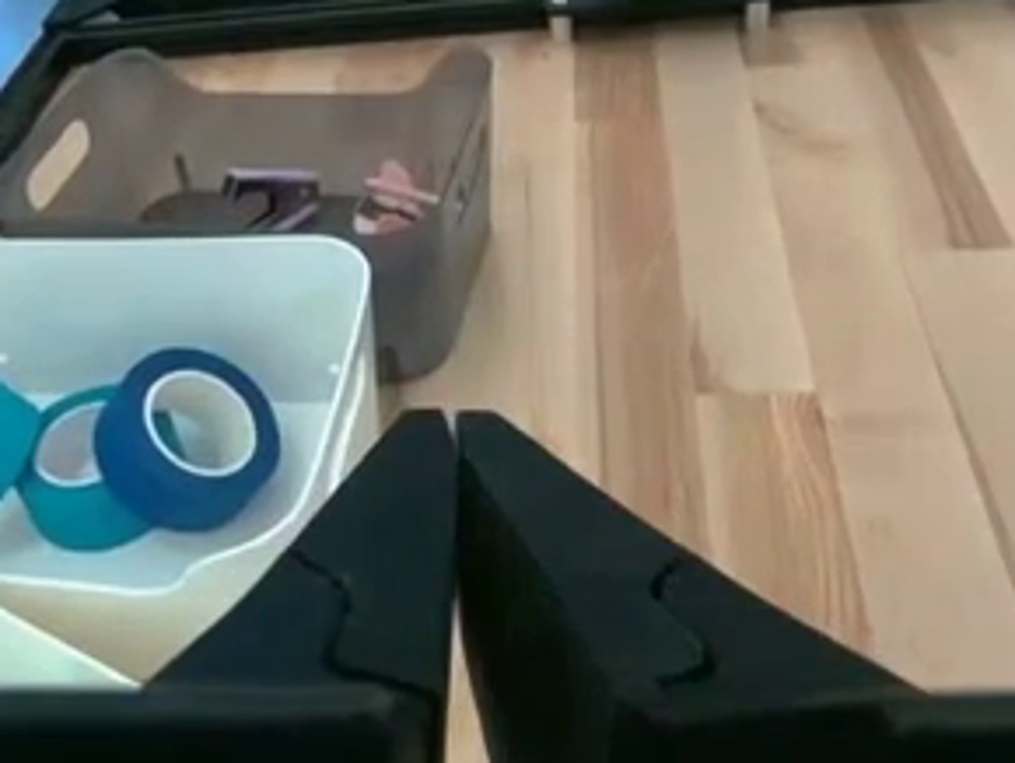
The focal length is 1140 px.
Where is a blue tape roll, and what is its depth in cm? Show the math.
Pixel: (183, 495)
Edges: (125, 503), (248, 379)
Apparent size = √((248 − 125)² + (503 − 379)²) = 175 px
Actual size ≈ 6.2 cm
Depth = focal length × actual size / apparent size = 1140 × 6.2 / 175 = 40.4 cm
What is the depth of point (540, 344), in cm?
45.9
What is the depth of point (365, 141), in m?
0.536
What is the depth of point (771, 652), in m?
0.062
